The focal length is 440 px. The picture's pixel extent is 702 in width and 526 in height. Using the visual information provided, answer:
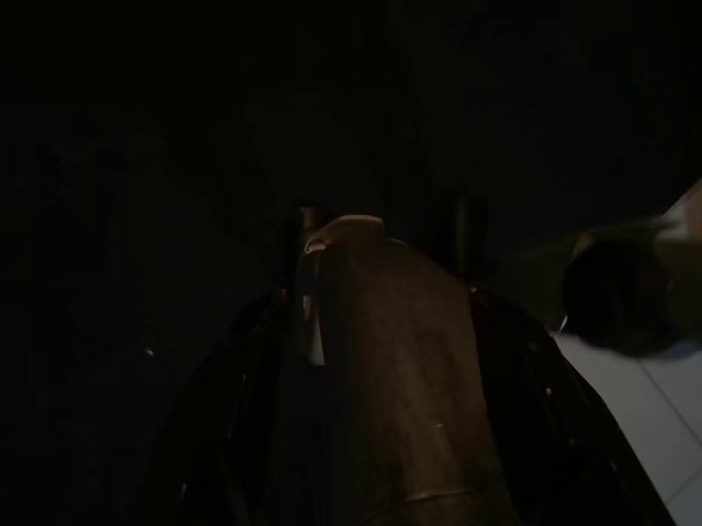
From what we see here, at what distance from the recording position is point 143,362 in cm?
55.2

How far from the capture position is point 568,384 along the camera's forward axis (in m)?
0.07

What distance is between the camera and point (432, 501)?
8.6 cm

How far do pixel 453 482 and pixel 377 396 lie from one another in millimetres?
26

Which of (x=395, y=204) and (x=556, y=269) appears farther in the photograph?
(x=395, y=204)

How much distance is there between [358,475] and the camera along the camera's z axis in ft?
0.31

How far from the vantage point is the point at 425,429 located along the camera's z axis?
0.10 m

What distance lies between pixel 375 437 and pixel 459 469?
0.064ft

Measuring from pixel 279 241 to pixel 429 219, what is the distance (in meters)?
0.21

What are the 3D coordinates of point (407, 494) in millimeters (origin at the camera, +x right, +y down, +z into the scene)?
(11, 46, 87)

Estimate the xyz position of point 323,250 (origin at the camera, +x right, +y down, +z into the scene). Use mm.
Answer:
(-14, -7, 223)

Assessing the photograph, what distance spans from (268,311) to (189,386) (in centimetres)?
2.4

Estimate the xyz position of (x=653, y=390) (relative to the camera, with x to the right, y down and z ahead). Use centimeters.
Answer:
(49.5, 20.7, 71.1)

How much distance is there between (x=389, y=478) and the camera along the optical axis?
3.58 inches

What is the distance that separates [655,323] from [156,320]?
517 mm

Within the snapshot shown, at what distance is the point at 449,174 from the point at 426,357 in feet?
1.76

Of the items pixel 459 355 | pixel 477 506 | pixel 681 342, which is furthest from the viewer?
pixel 681 342

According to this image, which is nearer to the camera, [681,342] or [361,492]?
[361,492]

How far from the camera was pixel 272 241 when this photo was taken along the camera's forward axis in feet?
1.89

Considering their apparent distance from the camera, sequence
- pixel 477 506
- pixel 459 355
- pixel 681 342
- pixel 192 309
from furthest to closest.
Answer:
pixel 192 309, pixel 681 342, pixel 459 355, pixel 477 506

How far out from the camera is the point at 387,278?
15.3 cm

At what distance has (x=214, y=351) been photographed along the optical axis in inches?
3.26

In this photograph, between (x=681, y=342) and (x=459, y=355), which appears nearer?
(x=459, y=355)
